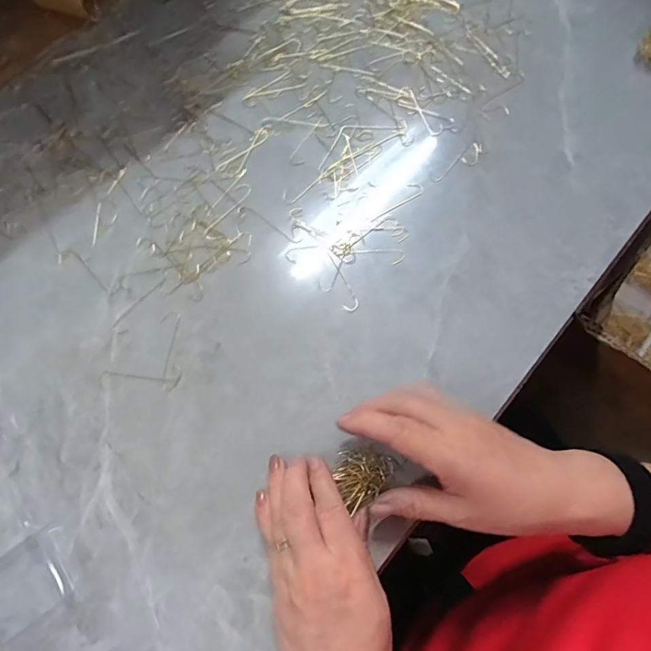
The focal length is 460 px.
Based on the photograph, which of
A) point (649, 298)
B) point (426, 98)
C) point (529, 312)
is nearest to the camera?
point (529, 312)

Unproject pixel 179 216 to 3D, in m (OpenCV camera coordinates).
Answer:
(-0.127, -0.095, 0.421)

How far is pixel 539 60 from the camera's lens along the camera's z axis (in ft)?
1.581

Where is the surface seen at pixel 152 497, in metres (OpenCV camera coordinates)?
(-0.122, 0.123, 0.329)

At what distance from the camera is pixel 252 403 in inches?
13.79

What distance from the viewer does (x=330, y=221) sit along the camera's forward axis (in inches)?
16.17

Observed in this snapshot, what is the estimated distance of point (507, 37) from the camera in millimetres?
496

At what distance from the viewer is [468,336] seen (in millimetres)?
363

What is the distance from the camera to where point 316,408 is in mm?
347

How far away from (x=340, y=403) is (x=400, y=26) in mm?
419

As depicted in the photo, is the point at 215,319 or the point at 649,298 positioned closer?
the point at 215,319

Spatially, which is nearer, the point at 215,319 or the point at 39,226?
the point at 215,319

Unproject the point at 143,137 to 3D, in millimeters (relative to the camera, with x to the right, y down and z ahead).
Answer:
(-170, -176, 457)

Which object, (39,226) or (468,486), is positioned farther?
(39,226)

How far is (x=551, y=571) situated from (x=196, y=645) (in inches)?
9.50

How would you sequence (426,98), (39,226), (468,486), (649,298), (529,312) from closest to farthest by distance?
(468,486), (529,312), (39,226), (426,98), (649,298)

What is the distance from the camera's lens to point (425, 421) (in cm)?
28.2

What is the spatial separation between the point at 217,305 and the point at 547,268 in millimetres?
280

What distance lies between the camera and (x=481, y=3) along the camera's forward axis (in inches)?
20.28

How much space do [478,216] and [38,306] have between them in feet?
1.248

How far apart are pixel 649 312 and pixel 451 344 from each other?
41.3cm

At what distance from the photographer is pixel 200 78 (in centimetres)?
48.3

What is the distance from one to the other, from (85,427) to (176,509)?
0.310 ft
